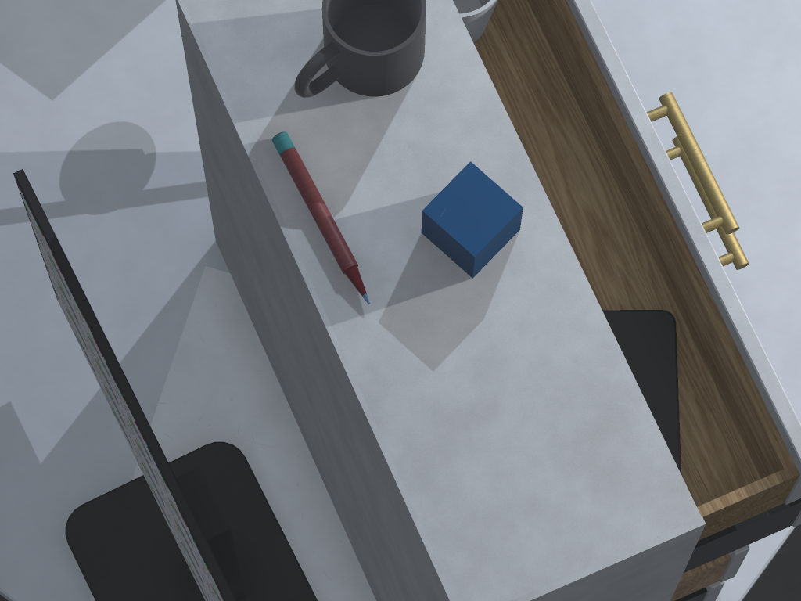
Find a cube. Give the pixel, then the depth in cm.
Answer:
(472, 219), 207.0 cm

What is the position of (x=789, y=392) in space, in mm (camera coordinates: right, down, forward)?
(341, 81, 2674)

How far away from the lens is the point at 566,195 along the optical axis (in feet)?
7.356

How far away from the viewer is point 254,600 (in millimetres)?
2606

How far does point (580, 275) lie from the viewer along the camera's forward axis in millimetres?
2110

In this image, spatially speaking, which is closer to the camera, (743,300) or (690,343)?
(690,343)

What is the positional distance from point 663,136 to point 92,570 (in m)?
0.641

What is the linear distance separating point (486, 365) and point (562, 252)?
0.320ft

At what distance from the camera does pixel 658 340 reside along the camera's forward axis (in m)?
2.202

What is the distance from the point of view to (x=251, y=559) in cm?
261.7

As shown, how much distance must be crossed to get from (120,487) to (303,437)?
16.4 cm

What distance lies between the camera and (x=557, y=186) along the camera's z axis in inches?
88.34

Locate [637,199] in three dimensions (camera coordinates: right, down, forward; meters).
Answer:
(0.171, -0.073, 2.201)

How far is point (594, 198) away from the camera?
7.354ft

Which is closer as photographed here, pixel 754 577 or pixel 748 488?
pixel 748 488

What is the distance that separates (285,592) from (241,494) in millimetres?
94

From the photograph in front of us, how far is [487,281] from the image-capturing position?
210.8 centimetres
